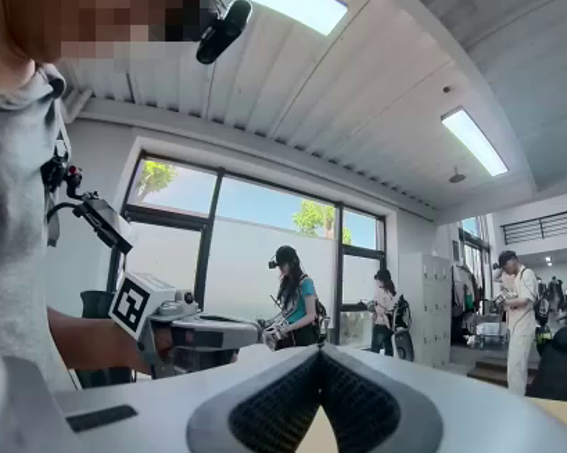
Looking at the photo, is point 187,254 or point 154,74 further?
point 187,254

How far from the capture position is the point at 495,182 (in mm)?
2140

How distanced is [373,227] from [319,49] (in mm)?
2586

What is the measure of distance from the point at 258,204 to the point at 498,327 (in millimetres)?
4343

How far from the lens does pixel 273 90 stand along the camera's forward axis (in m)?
1.711

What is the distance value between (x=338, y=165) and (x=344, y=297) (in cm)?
178.3

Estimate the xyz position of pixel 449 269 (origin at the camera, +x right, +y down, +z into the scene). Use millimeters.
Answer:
(2626, 667, 2653)

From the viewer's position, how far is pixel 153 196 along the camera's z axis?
2152 mm

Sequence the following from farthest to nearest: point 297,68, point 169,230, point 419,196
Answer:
point 419,196 > point 169,230 > point 297,68

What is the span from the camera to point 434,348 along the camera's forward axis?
2.176 m

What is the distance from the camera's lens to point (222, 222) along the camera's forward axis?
7.794ft

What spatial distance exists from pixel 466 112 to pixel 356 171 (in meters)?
1.659

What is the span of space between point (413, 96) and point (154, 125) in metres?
2.436

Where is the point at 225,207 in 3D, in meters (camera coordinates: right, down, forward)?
(-0.670, -0.224, 2.424)

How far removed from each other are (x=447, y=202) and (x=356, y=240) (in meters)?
1.947

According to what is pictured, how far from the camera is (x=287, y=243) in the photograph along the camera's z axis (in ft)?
8.519

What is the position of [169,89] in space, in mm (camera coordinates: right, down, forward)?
(-1104, -1285, 1740)

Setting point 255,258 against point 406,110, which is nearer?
point 406,110

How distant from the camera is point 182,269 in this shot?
2.117 metres

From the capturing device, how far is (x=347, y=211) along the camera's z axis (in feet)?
9.900

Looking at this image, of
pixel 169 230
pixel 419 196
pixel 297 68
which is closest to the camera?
pixel 297 68

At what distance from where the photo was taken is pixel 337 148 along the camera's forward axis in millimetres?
2344

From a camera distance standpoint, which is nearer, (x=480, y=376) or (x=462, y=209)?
(x=480, y=376)
